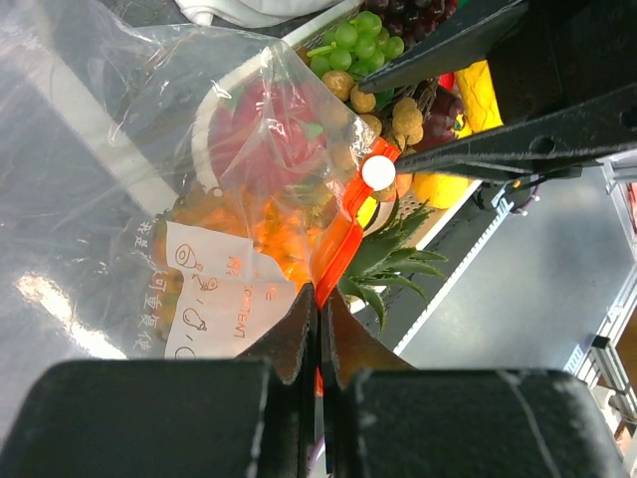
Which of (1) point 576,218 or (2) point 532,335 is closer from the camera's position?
(2) point 532,335

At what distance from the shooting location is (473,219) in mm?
581

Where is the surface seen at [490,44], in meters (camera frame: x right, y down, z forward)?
(0.083, -0.098, 0.193)

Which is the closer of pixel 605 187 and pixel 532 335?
pixel 532 335

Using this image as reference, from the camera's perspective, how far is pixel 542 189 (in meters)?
0.677

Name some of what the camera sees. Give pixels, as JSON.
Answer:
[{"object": "clear floppy plastic bag", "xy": [110, 149]}]

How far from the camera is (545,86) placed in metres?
0.187

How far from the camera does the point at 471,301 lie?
58.9cm

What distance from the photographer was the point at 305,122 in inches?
5.71

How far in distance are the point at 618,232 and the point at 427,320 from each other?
22.76 inches

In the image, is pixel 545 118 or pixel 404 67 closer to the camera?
pixel 545 118

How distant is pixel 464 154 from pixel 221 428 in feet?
0.580

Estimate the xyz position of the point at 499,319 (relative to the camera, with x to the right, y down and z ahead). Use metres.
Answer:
(0.282, 0.126, 0.625)

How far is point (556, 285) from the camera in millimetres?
709

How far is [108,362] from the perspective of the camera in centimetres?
3.4

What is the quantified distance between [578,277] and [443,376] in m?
0.864

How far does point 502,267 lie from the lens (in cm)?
62.4

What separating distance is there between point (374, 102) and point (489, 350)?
1.522 ft
